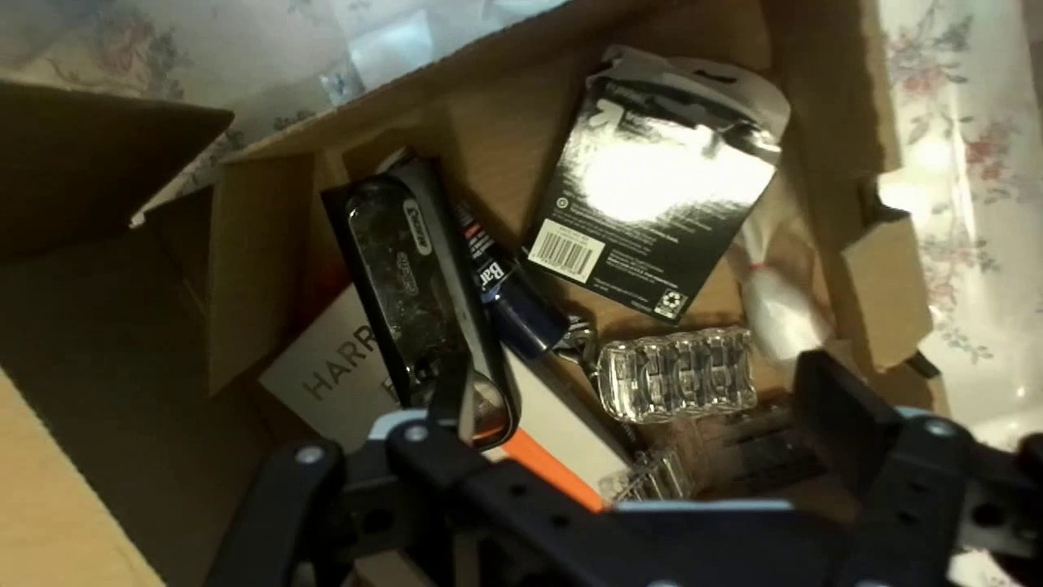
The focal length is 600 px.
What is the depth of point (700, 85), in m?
0.268
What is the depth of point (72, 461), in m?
0.139
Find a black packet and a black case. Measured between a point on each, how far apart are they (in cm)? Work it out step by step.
Black packet: at (644, 195), depth: about 28.5 cm
Black case: at (415, 301), depth: about 28.7 cm
Difference in the image plane: about 12.1 cm
Depth difference = 28.7 - 28.5 = 0.2 cm
Total distance = sqrt(difference in the image plane^2 + depth difference^2) = sqrt(12.1^2 + 0.2^2) = 12.1 cm
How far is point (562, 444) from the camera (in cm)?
33.2
